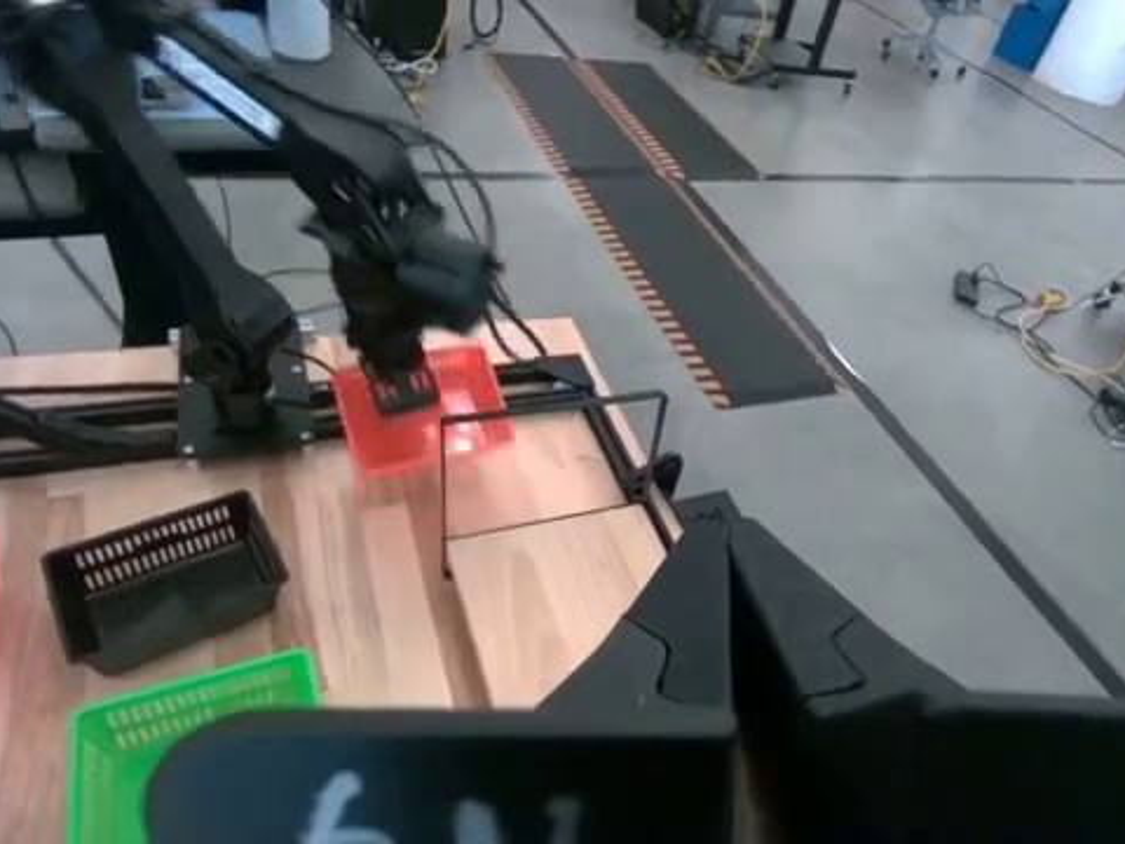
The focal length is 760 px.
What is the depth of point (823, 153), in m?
4.32
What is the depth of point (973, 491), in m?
2.39
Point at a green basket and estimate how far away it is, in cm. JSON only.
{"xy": [125, 727], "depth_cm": 55.0}
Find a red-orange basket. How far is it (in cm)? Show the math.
Location: (397, 448)
Edges: (346, 429), (501, 390)
Size in pixels = √((501 − 346)² + (429 − 390)²) = 160 px
True size ≈ 15.8 cm
Distance = focal length × true size / size in pixels = 760 × 15.8 / 160 = 75.0 cm
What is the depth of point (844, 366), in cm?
277.4
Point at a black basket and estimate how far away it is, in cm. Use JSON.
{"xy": [172, 577], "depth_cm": 65.3}
